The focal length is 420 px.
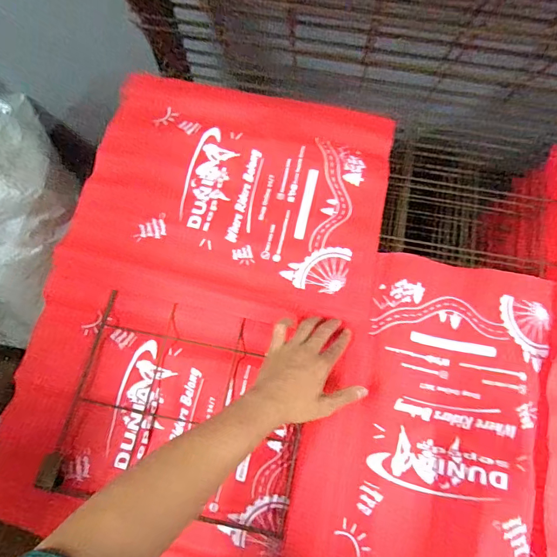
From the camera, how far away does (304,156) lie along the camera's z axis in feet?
2.094

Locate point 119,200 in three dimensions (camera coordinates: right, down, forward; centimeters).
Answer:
(-23.3, -11.4, 60.7)

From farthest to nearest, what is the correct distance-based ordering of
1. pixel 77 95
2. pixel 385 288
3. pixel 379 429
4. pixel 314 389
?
pixel 77 95 > pixel 385 288 > pixel 379 429 > pixel 314 389

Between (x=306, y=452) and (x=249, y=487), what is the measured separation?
0.088 m

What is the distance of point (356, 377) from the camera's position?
0.547 metres

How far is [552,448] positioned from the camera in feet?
1.666

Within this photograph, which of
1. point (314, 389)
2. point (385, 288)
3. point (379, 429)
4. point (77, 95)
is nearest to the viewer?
point (314, 389)

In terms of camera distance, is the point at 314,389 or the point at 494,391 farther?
the point at 494,391

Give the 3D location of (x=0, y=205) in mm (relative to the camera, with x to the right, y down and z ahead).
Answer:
(-590, -154, 885)

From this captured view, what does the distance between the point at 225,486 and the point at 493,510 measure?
1.070 feet

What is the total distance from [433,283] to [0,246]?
92.8 centimetres

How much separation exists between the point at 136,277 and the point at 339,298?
0.953ft

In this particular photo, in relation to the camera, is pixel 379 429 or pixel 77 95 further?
pixel 77 95

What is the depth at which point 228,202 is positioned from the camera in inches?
24.67

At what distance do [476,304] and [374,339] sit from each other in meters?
0.151

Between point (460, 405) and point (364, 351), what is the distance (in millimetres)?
138

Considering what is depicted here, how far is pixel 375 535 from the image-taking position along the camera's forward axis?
0.486 metres

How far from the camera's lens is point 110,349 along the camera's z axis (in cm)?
57.4

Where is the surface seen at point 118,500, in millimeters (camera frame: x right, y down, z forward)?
(-133, 184, 346)

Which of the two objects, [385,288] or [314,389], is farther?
[385,288]

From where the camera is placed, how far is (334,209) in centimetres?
61.9

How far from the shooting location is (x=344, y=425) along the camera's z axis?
0.531 m

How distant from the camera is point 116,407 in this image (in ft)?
1.844
